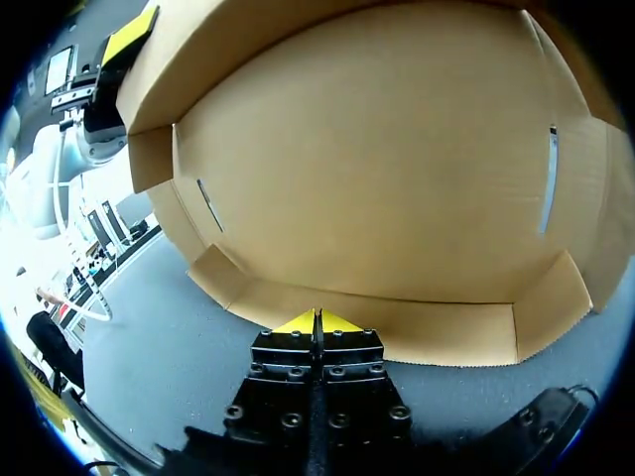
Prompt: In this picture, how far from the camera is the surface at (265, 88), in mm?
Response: That's 71 mm.

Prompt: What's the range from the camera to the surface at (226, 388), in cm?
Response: It's about 8.4 cm away.

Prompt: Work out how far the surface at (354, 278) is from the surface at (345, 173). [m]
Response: Around 0.058 m.

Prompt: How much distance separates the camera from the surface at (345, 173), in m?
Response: The depth is 0.076 m.

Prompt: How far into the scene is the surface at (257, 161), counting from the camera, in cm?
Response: It's 9.2 cm away.

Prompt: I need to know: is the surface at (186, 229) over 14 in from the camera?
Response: No

